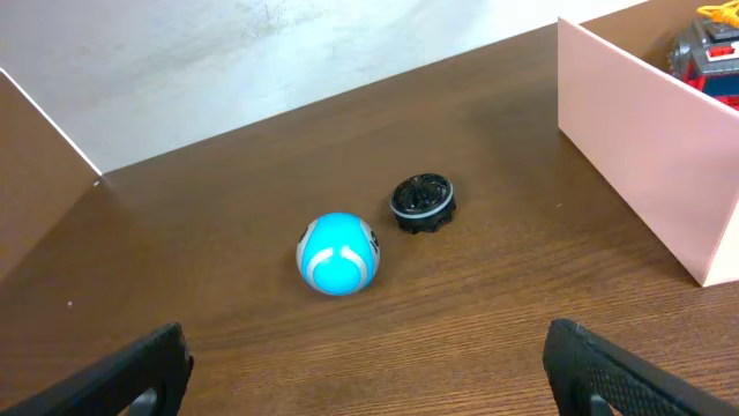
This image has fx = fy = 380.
measured fingertip distance to the blue ball - 156 millimetres
